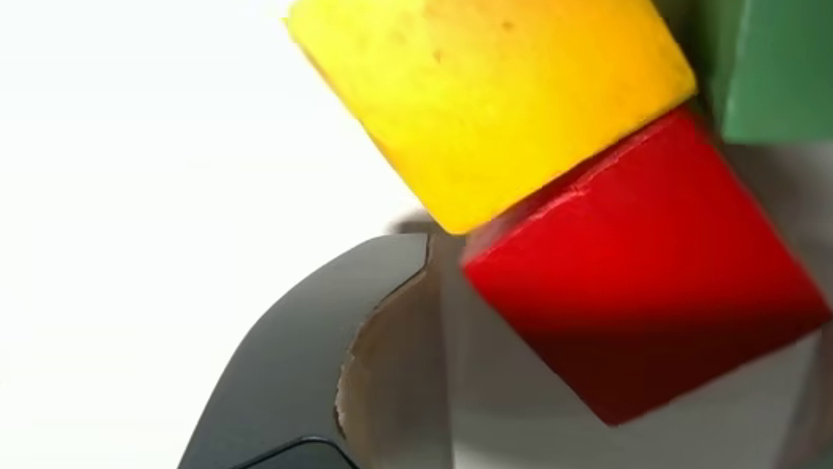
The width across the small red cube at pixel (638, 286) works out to 4cm.
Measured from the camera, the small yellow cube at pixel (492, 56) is 8cm away.
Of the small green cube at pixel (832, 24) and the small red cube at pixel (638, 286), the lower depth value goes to the small green cube.
